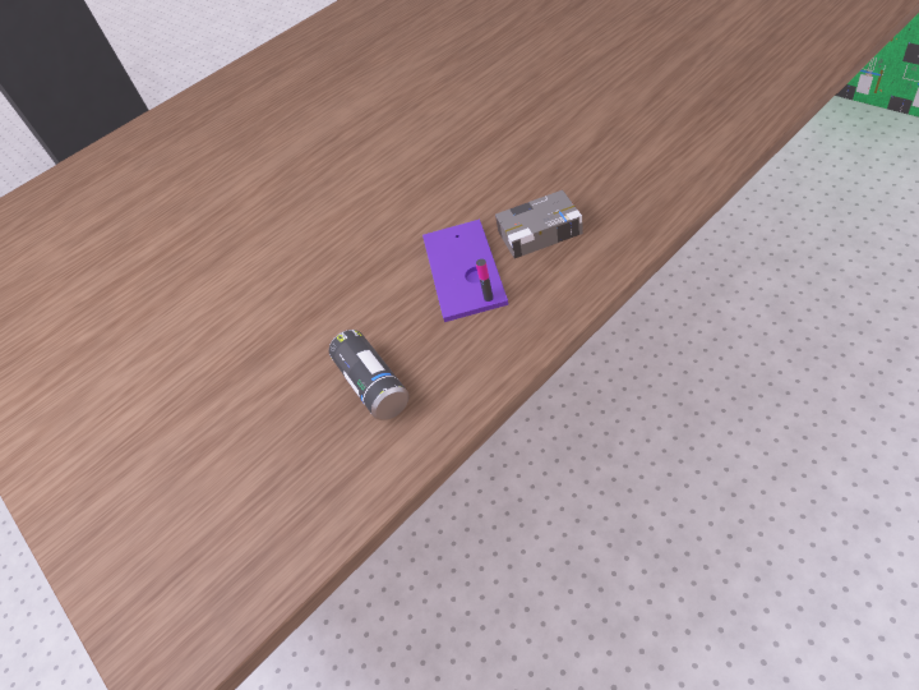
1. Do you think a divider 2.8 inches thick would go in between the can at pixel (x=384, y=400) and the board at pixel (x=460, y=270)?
yep
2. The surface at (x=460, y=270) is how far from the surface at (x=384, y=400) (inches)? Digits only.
10.4
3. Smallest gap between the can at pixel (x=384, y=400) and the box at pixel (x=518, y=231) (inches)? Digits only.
10.0
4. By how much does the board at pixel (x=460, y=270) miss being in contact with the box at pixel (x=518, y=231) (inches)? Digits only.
0.9
